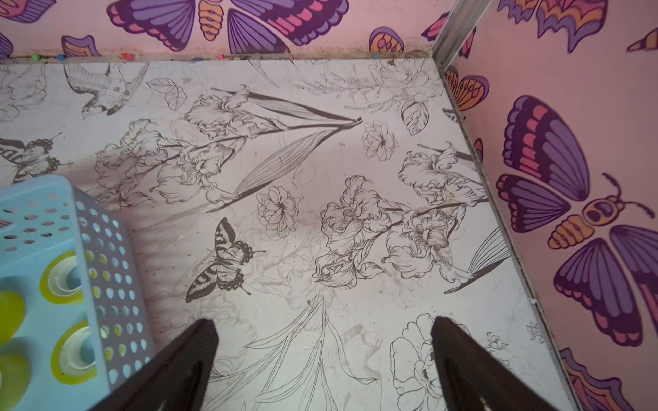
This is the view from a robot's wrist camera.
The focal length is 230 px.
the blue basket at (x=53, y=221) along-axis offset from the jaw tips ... 13.0 cm
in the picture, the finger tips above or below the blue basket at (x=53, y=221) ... below
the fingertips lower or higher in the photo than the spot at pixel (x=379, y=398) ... higher
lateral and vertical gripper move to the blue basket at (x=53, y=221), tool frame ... 26.7 cm to the left, then 2.9 cm down
